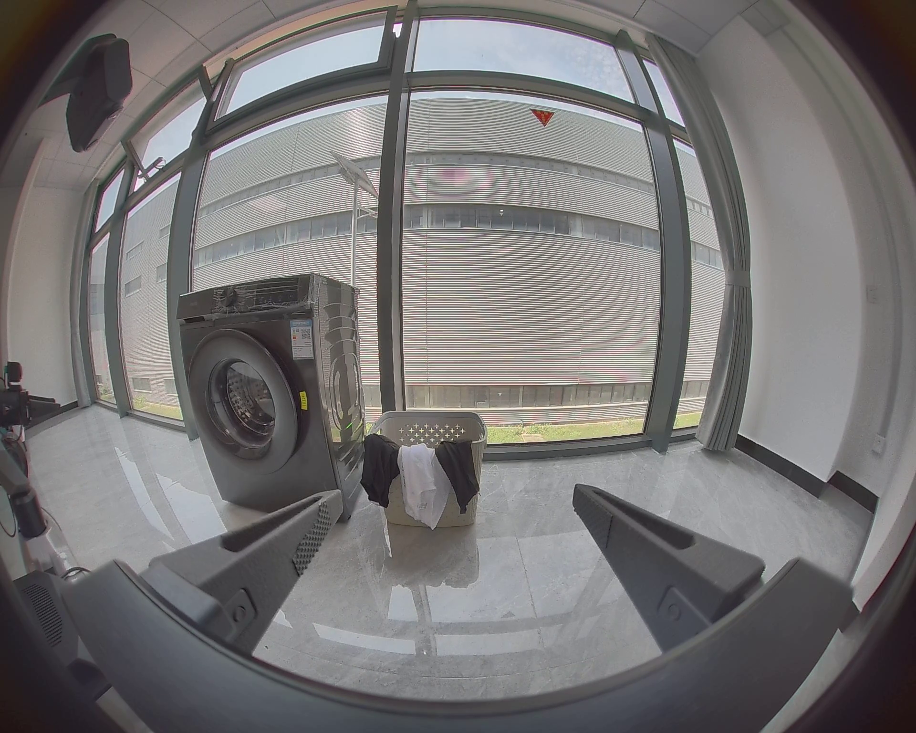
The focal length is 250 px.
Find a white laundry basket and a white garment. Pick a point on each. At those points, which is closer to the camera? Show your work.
White laundry basket: at (411, 426), depth ≈ 95.3 cm
White garment: at (424, 482), depth ≈ 65.9 cm
Compare the depths: 65.9 < 95.3
Closer: white garment
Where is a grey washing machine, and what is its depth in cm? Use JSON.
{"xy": [268, 350], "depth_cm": 61.5}
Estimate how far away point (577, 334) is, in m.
1.159
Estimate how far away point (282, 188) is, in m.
1.004
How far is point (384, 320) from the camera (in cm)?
101.0
